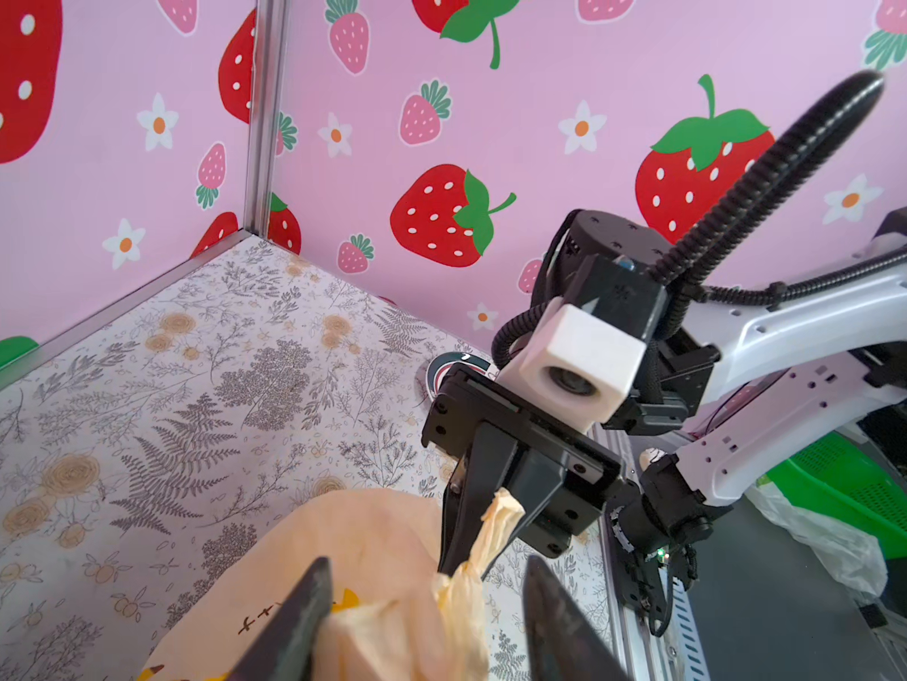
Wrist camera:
From the strawberry at <440, 218>, in which camera directions and by how much does the basket at <867, 500> lie? Left/right, up/down, forward/back please. I need it in m. Positive means left and down and forward. Answer in JSON. Answer: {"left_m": -0.78, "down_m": 0.47, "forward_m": 0.01}
Does the strawberry at <440, 218> come in wider than 0.27 m? Answer in JSON. Answer: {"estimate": false}
